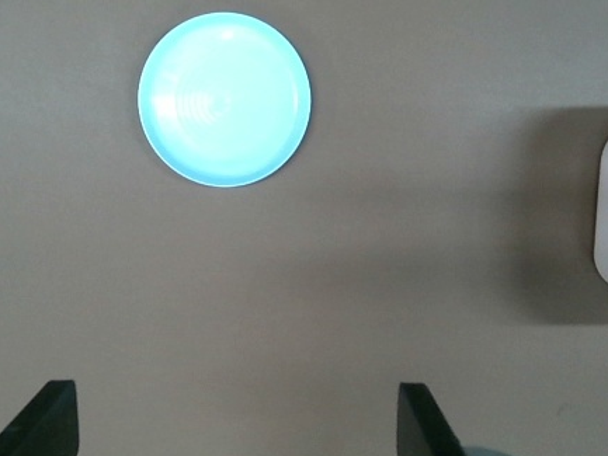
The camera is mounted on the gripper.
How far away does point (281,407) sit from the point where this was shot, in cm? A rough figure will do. 66 centimeters
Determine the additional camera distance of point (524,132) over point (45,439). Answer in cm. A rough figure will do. 50 centimeters
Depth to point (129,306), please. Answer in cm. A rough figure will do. 62 centimeters
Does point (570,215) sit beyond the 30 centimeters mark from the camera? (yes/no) yes
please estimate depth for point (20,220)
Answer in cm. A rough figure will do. 59 centimeters
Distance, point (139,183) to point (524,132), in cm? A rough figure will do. 44 centimeters
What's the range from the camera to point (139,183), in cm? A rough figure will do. 60 centimeters
